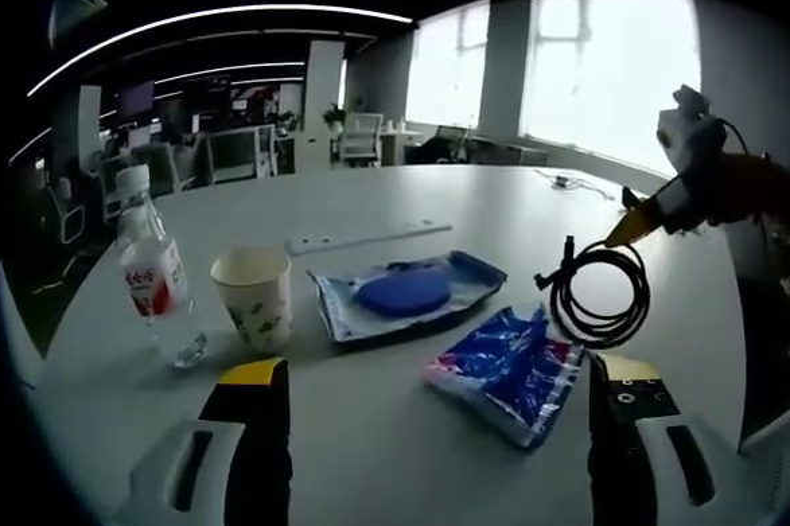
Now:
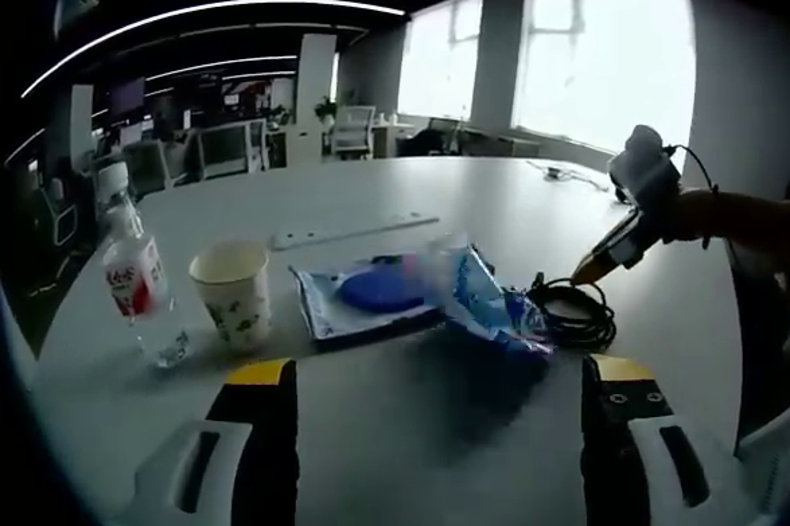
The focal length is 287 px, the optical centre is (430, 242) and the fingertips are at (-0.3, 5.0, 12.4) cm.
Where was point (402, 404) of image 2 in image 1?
[417, 406]
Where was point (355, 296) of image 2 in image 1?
[373, 301]
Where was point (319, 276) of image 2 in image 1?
[336, 281]
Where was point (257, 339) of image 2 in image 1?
[278, 341]
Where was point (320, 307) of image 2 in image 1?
[339, 311]
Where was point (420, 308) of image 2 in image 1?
[435, 313]
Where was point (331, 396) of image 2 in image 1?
[349, 397]
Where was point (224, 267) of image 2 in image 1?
[246, 270]
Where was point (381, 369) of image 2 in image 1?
[398, 371]
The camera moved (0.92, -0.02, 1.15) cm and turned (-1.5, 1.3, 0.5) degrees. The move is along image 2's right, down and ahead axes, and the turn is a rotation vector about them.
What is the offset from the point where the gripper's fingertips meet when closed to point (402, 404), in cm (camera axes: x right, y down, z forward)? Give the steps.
In image 1: (417, 406)
Lens distortion: too large to triangulate
Depth by eye: about 18.5 cm
Right of the camera: about -2.0 cm
Down from the camera: about 11.9 cm
Offset = (right, down, depth) - fingertips = (-2.0, 11.9, 18.5) - (-0.3, 5.0, 12.4) = (-1.7, 6.9, 6.1) cm
Is that point where the fingertips would close? no
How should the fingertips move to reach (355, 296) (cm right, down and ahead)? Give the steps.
In image 1: (373, 301)
Lens distortion: too large to triangulate
Depth by eye: about 27.7 cm
Right of the camera: about -7.4 cm
Down from the camera: about 5.5 cm
Offset = (right, down, depth) - fingertips = (-7.4, 5.5, 27.7) - (-0.3, 5.0, 12.4) = (-7.1, 0.5, 15.3) cm
Is that point where the fingertips would close? no
